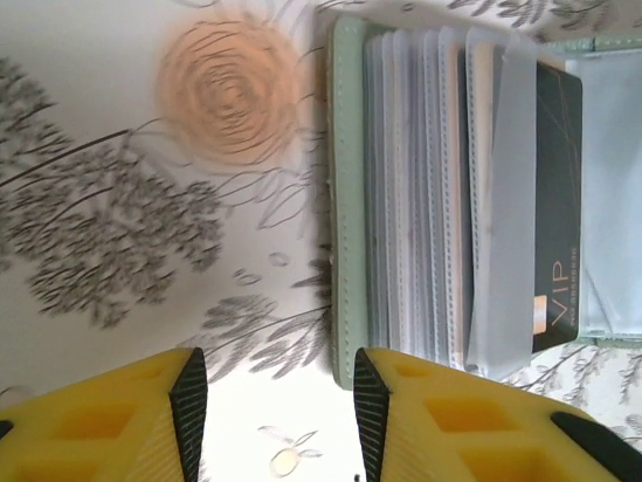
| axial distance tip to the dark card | 53 millimetres |
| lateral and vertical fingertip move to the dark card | 84 millimetres to the right, then 8 millimetres up |
